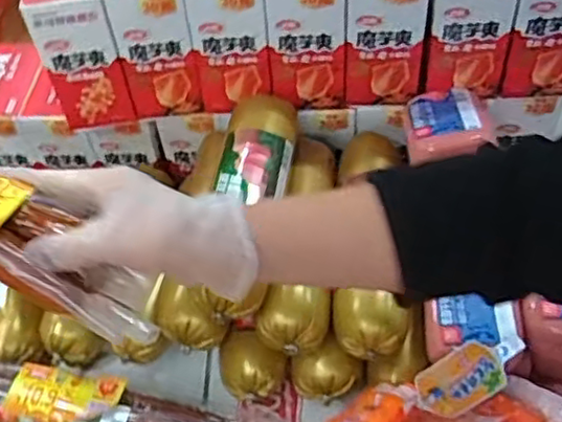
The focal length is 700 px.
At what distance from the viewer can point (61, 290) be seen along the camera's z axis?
17.11 inches

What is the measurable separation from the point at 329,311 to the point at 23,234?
0.236 metres

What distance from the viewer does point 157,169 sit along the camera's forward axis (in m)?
0.716

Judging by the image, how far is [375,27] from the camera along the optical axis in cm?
56.6

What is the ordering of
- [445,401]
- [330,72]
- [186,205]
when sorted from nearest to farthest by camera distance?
[186,205]
[445,401]
[330,72]

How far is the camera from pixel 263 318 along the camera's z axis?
0.540 metres

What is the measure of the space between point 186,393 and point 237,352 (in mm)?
60

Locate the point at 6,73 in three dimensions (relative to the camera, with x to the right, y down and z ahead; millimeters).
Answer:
(-286, -143, 709)

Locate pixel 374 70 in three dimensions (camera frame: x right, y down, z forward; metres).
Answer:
(0.081, -0.122, 0.601)

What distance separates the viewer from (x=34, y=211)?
44.5cm

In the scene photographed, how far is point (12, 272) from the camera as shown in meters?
0.431

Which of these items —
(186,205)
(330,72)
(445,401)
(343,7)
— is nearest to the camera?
(186,205)

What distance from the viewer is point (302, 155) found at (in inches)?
24.37

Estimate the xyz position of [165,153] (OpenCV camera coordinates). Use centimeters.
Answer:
(-11.7, -5.9, 70.2)

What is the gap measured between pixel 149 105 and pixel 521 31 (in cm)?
33.1

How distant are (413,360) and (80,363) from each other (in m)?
0.288

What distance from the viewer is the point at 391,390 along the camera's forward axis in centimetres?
51.8

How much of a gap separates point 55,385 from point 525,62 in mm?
472

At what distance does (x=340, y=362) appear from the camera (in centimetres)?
55.6

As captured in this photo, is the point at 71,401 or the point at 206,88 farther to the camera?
the point at 206,88

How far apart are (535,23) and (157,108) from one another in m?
0.336

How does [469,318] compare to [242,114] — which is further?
[242,114]

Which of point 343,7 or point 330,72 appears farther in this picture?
point 330,72
